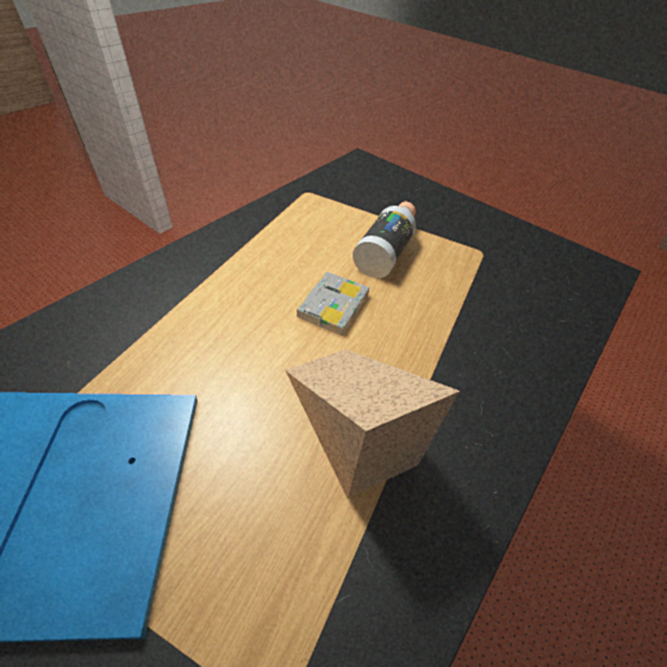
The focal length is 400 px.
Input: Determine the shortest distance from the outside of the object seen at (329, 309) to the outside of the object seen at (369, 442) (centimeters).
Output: 2
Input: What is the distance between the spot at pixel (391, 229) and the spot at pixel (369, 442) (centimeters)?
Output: 37
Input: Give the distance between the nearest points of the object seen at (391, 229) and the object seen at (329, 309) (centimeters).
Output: 4
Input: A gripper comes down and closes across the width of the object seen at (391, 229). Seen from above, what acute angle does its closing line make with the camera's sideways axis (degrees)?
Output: 22
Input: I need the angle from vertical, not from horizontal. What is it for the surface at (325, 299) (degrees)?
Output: 90
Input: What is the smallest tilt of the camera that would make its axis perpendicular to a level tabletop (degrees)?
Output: 41
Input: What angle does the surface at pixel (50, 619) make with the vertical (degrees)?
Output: 90
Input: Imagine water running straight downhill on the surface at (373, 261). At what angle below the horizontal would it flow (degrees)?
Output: 90
